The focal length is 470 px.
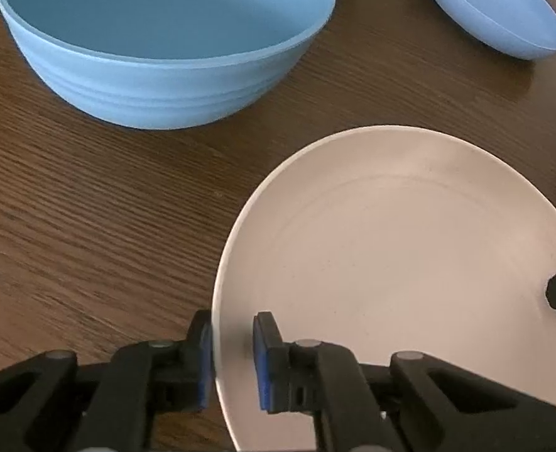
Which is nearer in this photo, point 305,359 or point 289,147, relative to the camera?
point 305,359

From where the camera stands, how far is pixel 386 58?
0.290m

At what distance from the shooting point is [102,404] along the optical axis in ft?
0.233

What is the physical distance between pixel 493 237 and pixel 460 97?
0.116 m

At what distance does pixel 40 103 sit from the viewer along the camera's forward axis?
0.208 m

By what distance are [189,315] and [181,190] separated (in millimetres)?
57

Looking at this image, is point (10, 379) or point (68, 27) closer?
point (10, 379)

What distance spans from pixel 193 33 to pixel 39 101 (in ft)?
0.298

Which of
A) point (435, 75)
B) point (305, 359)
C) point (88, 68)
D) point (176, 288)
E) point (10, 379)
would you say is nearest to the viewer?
point (10, 379)

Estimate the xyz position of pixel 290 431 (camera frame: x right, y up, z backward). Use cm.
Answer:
(0.6, -7.3, -15.6)

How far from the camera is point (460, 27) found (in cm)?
34.0

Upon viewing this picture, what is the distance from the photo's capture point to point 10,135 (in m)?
0.195

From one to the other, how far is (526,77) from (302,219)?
0.875 feet

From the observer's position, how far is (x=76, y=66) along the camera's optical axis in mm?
142

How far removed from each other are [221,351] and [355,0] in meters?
0.282

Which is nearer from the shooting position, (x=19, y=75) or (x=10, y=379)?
(x=10, y=379)

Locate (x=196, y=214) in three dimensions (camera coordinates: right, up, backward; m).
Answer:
(-0.035, 0.005, -0.201)

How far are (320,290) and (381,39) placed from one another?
0.650ft

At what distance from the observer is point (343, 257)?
0.197 meters

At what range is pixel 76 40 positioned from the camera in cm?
20.3

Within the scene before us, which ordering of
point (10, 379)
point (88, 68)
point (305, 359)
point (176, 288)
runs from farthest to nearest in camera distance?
1. point (176, 288)
2. point (88, 68)
3. point (305, 359)
4. point (10, 379)

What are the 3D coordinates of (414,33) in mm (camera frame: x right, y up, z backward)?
(103, 140, -315)

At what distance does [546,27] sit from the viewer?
351mm
